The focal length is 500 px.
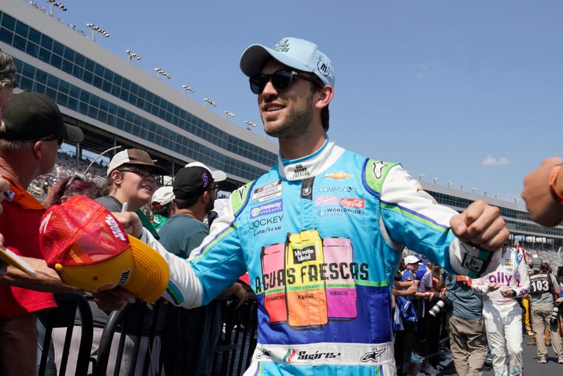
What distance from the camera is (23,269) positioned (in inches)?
58.8

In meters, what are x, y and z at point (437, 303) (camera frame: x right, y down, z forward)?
(2.96, 2.19, 9.55)

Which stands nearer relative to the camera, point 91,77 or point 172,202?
point 172,202

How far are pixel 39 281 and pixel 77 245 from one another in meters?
0.68

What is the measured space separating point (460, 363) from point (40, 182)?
2481 cm

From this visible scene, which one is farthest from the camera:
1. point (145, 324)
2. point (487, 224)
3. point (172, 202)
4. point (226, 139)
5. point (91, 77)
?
point (226, 139)

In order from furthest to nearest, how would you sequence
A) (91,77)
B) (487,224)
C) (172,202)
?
(91,77) → (172,202) → (487,224)

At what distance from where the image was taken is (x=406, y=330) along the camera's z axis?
8156 millimetres

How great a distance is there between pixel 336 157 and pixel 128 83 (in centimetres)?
4691

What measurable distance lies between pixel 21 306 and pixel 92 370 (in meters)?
0.77

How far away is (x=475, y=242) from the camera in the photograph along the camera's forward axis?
1.72 m

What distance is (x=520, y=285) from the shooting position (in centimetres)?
866

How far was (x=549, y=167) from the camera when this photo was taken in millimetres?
1410

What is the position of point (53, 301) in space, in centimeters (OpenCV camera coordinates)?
(-114, 56, 251)

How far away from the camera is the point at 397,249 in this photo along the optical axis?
2.24 m

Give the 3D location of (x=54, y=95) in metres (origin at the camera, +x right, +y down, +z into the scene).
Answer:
(-17.13, -6.98, 37.94)

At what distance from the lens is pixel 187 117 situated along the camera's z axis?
180 ft

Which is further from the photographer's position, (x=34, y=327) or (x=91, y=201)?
(x=34, y=327)

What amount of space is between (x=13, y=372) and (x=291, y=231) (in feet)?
4.76

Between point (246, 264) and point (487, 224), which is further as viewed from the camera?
point (246, 264)

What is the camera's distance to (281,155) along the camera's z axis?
2.57m

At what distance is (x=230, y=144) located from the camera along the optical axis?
62719mm

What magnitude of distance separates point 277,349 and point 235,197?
0.81 metres
